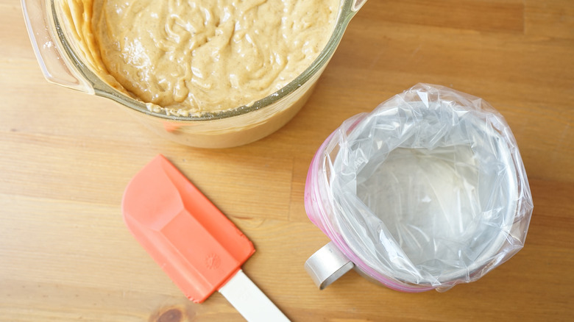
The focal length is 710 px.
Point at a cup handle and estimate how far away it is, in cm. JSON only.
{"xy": [327, 265], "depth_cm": 42.4}
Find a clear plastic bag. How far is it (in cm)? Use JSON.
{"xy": [422, 190], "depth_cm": 45.5}
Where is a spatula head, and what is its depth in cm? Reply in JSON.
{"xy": [183, 230], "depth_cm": 45.6}
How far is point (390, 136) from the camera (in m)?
0.435
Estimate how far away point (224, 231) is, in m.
0.463
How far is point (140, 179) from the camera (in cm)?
46.7
